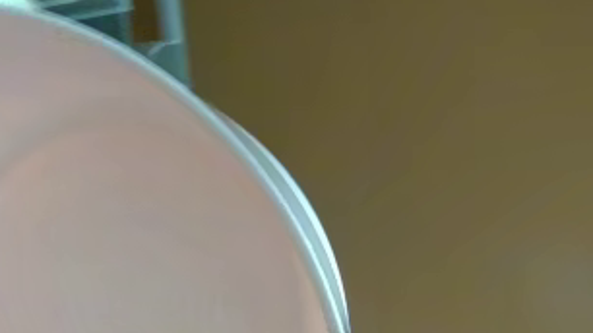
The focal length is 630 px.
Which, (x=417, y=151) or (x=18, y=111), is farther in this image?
(x=417, y=151)

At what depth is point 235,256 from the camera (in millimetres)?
134

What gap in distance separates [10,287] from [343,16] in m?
0.545

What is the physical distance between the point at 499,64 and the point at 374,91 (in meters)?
0.127

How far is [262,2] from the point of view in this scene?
673 mm

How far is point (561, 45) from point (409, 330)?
32.3cm

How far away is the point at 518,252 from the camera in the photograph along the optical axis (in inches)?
24.01

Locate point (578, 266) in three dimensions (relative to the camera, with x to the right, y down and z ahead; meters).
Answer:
(0.274, 0.097, 0.594)

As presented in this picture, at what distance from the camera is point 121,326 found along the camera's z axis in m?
0.145

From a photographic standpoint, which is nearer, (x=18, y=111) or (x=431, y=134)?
(x=18, y=111)

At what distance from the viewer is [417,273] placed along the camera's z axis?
2.101 feet

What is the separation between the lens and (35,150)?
0.455ft

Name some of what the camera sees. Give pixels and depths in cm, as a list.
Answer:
- pinkish-white bowl (22, 264): 14.7 cm

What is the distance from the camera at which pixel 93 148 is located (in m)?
0.135

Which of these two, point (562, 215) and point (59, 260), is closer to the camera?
point (59, 260)

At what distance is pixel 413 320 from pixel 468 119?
0.700ft

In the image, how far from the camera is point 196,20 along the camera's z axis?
0.696 meters

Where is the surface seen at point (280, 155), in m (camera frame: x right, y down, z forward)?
(-0.016, -0.012, 0.677)
